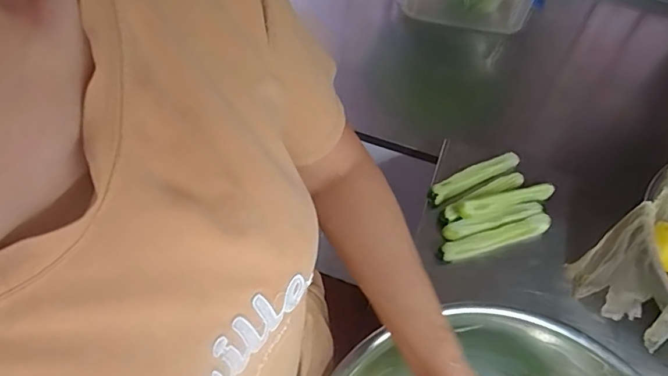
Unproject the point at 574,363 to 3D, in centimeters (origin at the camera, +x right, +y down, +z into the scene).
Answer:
(25.3, 18.5, 48.4)

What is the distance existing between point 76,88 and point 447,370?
31.1 cm

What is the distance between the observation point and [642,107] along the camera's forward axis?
1351mm

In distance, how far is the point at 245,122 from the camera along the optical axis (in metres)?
0.24

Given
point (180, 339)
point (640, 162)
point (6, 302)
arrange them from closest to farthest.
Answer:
1. point (6, 302)
2. point (180, 339)
3. point (640, 162)

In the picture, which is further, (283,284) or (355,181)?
(355,181)

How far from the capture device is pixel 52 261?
0.17 metres

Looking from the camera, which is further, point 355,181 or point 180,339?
point 355,181

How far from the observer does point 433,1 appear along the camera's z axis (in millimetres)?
1020

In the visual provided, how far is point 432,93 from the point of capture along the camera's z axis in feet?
3.85

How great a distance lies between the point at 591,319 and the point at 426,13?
718mm

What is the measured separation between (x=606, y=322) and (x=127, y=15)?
0.67 m

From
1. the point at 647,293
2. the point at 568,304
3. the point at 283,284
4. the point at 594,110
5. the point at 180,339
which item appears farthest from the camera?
the point at 594,110

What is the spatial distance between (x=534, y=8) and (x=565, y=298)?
68.7 cm

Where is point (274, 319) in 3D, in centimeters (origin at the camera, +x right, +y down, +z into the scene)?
(-3.3, 7.3, 25.6)

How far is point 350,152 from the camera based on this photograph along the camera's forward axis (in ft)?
1.34

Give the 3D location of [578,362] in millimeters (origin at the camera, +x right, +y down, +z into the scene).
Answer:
(256, 183, 482)

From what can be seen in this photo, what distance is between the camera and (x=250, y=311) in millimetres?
241

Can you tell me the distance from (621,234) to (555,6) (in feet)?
2.81

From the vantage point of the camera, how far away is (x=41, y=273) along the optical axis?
165 mm

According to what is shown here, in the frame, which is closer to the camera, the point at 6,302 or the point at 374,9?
the point at 6,302

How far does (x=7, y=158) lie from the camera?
0.16 m
